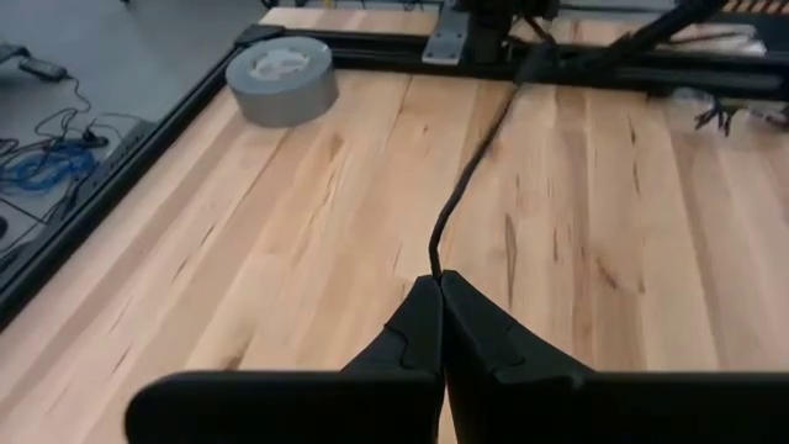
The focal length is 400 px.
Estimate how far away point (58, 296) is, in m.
0.368
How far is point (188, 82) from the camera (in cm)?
196.8
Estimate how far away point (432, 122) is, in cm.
48.7
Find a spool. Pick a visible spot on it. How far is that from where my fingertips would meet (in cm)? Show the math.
Where the fingertips would meet: pixel (434, 295), depth ≈ 11.0 cm
Spool: pixel (280, 73), depth ≈ 49.7 cm
Ahead = object depth - fingertip depth = 49.7 - 11.0 = 38.7 cm
Right of the fingertips ≈ -15.6 cm
Down from the fingertips ≈ -20.9 cm
Total distance = √(ahead² + right² + down²) = √(38.7² + (-15.6)² + (-20.9)²) = 46.7 cm
